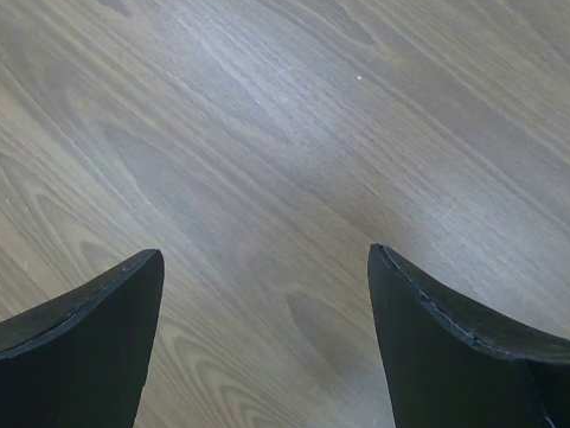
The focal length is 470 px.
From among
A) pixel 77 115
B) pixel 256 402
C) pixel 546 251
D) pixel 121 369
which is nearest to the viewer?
pixel 121 369

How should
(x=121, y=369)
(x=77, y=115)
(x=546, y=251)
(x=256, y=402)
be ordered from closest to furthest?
(x=121, y=369) < (x=546, y=251) < (x=256, y=402) < (x=77, y=115)

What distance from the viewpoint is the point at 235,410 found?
0.28 metres

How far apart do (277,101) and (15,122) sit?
18.1 cm

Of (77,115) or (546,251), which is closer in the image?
(546,251)

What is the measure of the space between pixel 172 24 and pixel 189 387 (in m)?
0.22

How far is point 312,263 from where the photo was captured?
10.58 inches

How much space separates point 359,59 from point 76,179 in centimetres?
19.2

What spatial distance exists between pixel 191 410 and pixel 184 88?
0.20m

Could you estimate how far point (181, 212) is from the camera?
0.934ft

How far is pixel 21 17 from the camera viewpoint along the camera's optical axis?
308mm

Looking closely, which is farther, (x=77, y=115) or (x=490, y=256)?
(x=77, y=115)

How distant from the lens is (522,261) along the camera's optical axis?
24.6 cm

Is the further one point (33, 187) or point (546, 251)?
point (33, 187)

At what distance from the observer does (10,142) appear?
310 millimetres

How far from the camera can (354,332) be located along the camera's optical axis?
0.26 meters

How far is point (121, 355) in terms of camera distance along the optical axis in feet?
0.36

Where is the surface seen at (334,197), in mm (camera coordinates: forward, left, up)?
(266, -28, 10)

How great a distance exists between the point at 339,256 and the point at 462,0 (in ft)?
0.51

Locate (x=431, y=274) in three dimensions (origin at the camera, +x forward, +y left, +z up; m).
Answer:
(0.256, -0.080, -0.033)

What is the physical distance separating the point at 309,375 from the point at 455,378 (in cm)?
20.2

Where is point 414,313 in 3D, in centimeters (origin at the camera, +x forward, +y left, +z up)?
(10.1, -2.8, -2.1)

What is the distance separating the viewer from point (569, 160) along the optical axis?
0.791 ft
